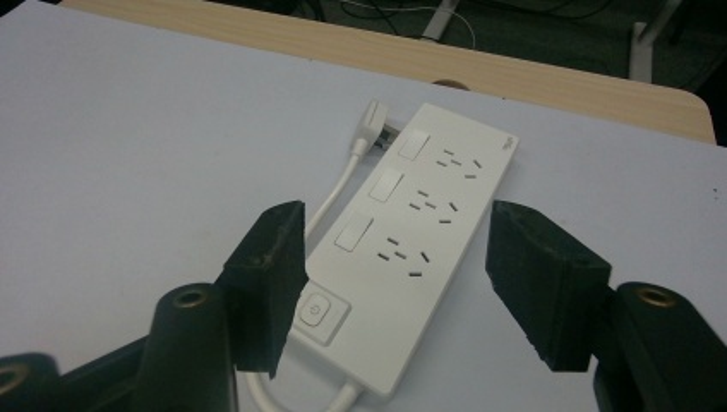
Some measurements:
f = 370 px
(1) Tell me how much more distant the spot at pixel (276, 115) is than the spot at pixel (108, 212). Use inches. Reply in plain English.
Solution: That's about 2.0 in.
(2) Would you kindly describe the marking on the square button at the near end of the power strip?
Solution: It is marked with a power symbol, a circle with a short line.
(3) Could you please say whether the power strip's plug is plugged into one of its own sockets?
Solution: No, it isn't.
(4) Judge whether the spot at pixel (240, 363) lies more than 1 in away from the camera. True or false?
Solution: true
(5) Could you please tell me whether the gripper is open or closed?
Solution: The gripper is open.
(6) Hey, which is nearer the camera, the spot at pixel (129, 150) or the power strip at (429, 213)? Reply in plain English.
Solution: Going with the power strip at (429, 213).
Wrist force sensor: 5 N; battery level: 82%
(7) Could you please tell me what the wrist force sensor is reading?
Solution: The wrist force sensor is reading 5 N.
